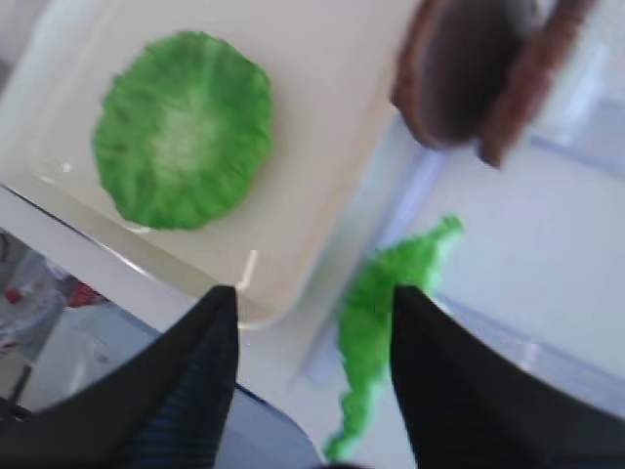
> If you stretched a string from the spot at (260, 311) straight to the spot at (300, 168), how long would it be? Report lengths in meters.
0.09 m
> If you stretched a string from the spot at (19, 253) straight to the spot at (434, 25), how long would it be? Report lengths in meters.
1.24 m
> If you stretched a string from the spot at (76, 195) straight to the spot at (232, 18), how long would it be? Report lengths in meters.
0.16 m
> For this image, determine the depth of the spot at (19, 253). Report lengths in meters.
1.16 m
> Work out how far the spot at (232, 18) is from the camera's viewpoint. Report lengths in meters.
0.30 m
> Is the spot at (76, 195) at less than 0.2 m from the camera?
no
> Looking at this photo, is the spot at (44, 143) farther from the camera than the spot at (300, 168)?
yes
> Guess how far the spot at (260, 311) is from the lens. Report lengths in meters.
0.28 m
